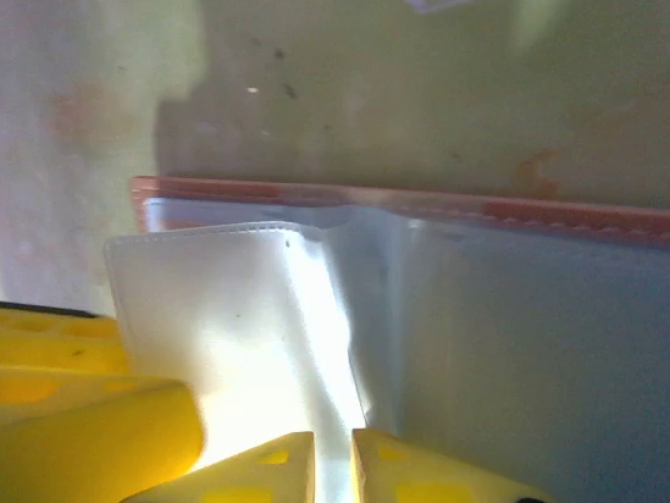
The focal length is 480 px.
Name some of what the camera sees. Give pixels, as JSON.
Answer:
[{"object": "clear sleeve", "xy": [249, 327]}]

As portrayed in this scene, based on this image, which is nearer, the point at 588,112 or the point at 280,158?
the point at 588,112

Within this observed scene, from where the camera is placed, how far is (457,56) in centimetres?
7.0

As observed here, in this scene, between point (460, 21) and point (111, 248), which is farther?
point (111, 248)

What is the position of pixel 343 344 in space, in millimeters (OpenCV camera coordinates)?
(2, 18, 91)

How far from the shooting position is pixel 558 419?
71 mm

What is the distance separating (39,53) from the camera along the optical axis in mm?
164

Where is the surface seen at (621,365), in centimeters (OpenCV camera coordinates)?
(3.8, 1.5, 6.2)

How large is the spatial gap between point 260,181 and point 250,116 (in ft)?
0.045

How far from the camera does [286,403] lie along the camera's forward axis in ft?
0.324

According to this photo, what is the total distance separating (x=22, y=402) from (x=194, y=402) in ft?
0.094

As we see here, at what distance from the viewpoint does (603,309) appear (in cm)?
6.2

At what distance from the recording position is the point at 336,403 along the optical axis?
9.5 cm

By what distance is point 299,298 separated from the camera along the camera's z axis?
9.0 cm

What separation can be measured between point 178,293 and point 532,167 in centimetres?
6.8

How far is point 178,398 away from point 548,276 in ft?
0.217

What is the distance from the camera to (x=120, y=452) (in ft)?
0.245

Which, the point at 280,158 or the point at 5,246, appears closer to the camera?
the point at 280,158
